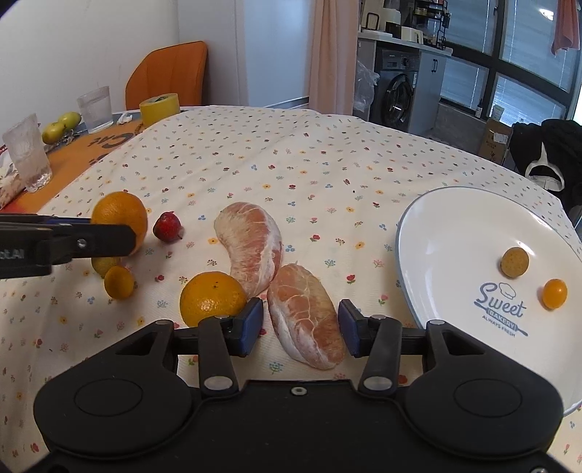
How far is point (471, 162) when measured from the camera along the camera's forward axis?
0.347 meters

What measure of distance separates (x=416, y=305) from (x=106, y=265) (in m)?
0.214

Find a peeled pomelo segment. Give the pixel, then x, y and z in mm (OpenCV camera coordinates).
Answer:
(309, 338), at (5, 49, 130)

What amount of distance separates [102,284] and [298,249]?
164 millimetres

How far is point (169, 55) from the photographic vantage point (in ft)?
2.820

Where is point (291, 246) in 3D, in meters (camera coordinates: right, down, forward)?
(-0.006, 0.005, 0.209)

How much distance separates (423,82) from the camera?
5.619ft

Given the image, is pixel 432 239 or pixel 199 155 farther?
pixel 199 155

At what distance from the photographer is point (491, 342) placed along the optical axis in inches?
5.56

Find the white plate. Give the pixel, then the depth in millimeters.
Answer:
(455, 237), 201 millimeters

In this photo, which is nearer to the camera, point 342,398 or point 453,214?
point 342,398

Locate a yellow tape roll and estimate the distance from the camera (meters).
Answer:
[160,107], 0.409 meters

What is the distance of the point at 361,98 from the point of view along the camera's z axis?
1286 mm

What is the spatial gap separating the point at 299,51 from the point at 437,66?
1.626 metres

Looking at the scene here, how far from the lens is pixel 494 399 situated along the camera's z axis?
41 millimetres

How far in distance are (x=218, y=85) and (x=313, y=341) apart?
3.500ft

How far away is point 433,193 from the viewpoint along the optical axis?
0.201 meters

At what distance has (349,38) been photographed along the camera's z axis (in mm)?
925

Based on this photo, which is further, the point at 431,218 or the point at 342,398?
the point at 431,218

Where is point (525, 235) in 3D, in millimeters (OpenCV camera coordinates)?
(212, -5, 190)

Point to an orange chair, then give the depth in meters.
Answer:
(171, 69), 0.870 meters
